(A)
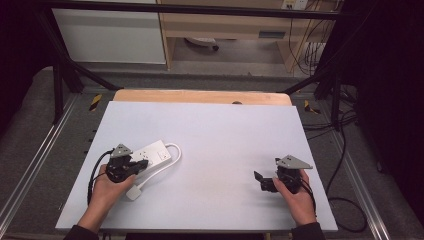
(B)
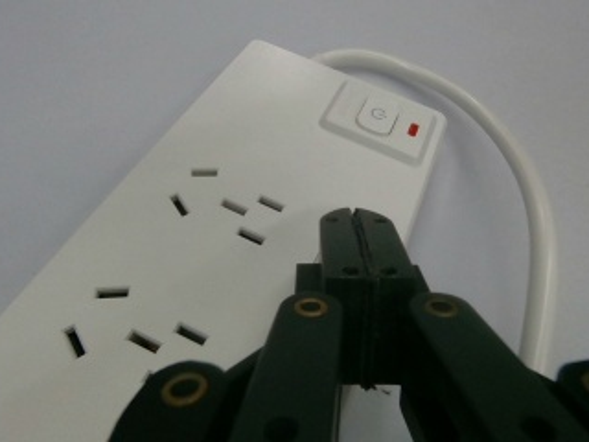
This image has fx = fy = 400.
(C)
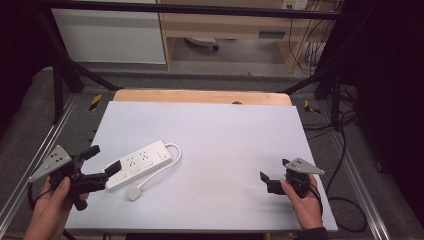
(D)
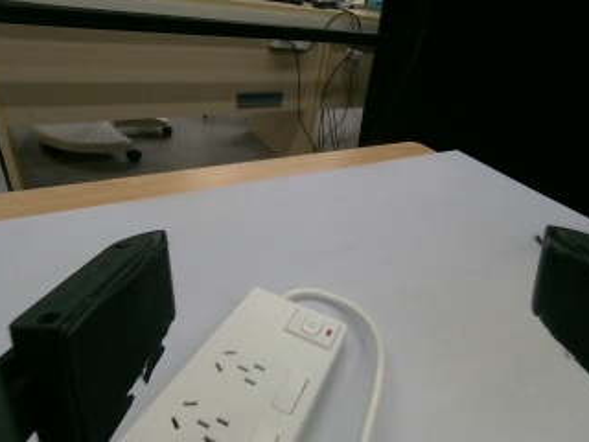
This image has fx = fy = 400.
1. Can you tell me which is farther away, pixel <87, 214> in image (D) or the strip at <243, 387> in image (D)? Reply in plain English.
Pixel <87, 214> in image (D) sits farther back.
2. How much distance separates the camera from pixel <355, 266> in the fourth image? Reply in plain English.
Its depth is about 42.0 centimeters.
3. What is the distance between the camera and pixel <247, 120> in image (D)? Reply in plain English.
That's 237.5 centimeters.
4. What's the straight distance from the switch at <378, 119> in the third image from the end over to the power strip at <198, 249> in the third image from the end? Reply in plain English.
Just about 7.9 centimeters.
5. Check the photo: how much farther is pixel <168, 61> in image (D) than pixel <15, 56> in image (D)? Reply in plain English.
Depth difference is 23.1 centimeters.
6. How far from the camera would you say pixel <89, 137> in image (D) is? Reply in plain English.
Close to 176.5 centimeters.
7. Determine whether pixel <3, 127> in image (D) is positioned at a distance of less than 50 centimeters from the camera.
no
